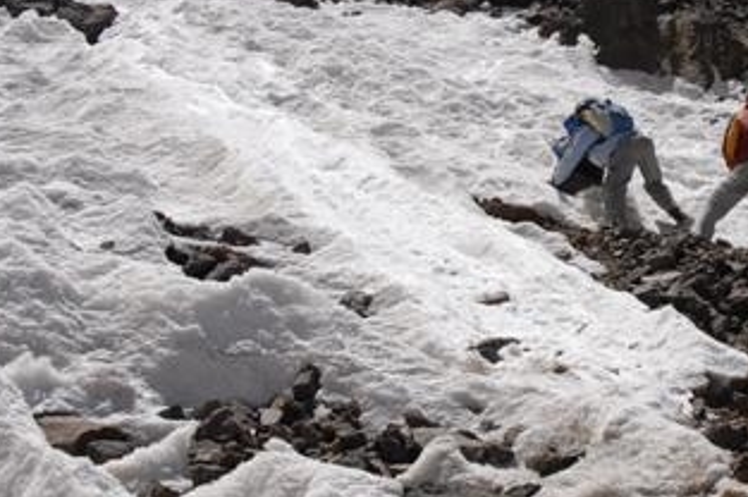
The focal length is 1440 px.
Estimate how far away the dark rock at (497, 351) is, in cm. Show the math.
Edges: (474, 345), (517, 345)
True size ≈ 29.3 cm
Size in the image = 517 − 474 = 43 px
Depth = focal length × true size ÷ size in the image = 1440 × 29.3 ÷ 43 = 981.2 cm
